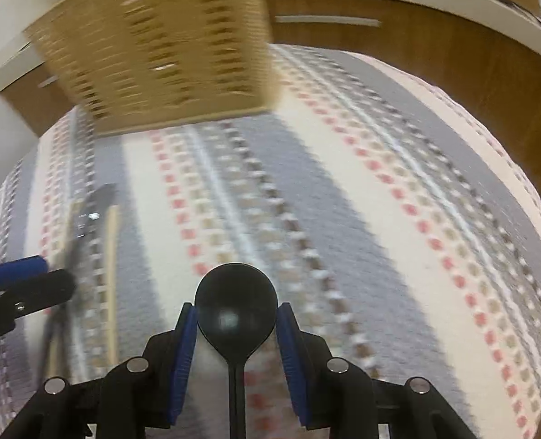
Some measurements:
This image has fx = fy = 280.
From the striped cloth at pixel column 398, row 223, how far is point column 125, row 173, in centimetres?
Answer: 20 centimetres
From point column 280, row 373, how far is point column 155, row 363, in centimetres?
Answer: 7 centimetres
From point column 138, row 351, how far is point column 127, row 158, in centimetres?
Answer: 16 centimetres
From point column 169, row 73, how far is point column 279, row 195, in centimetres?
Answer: 12 centimetres
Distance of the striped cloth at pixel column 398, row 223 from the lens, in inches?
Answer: 6 inches
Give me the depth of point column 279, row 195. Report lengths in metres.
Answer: 0.17 metres
